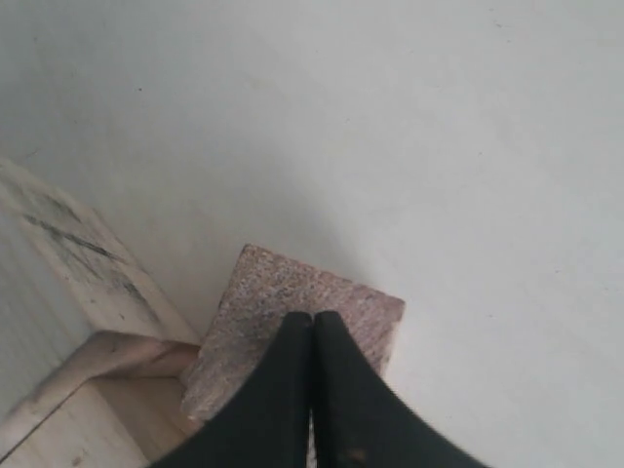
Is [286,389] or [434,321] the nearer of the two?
[286,389]

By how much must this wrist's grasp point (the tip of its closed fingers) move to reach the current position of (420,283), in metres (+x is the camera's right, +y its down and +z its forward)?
(0.039, -0.009, 0.057)

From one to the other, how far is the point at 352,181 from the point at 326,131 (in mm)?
25

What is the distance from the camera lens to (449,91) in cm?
19.9

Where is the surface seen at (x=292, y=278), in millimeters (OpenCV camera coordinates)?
(-5, 17, 130)

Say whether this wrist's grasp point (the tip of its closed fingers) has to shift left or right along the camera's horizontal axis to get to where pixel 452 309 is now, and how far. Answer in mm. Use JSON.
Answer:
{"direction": "right", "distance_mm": 49}

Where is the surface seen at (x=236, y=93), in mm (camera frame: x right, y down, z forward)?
(-33, -54, 211)

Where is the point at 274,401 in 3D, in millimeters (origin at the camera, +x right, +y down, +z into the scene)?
(-6, 30, 78)

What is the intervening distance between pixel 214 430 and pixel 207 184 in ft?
0.46

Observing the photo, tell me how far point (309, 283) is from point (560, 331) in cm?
9.7

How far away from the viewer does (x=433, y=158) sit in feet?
0.63

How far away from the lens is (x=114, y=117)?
0.21m

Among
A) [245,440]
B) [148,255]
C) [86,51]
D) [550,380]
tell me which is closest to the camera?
[245,440]

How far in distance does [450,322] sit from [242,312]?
8.2cm

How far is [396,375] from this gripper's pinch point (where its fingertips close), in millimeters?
61

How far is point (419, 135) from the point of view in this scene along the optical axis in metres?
0.20

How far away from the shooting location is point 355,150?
19.6cm

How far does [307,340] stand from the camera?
0.10 m

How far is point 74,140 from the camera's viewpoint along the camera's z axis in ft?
0.70

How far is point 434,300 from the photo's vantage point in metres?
0.17

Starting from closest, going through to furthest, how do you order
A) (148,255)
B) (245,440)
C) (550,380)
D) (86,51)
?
(245,440) → (550,380) → (148,255) → (86,51)

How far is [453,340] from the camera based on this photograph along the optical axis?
170mm

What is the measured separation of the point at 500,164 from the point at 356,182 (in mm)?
56

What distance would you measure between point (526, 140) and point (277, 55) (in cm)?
11.0

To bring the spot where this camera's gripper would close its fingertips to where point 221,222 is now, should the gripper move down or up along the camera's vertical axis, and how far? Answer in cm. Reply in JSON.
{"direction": "up", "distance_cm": 3.1}

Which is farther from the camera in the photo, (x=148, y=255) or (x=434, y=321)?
(x=148, y=255)
